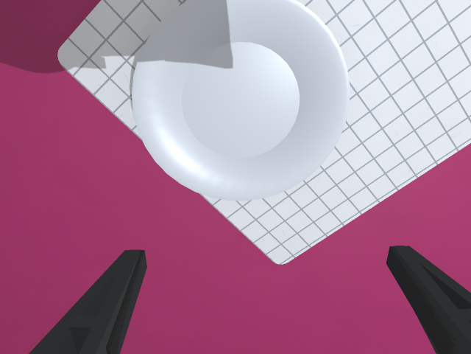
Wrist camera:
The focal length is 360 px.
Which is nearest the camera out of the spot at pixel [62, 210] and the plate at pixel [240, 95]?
The plate at pixel [240, 95]
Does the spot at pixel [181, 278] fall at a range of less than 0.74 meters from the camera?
Yes
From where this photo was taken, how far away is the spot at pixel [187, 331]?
Roughly 420 millimeters
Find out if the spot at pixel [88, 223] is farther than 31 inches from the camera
No
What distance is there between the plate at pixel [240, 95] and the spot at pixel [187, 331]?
Roughly 285 millimeters
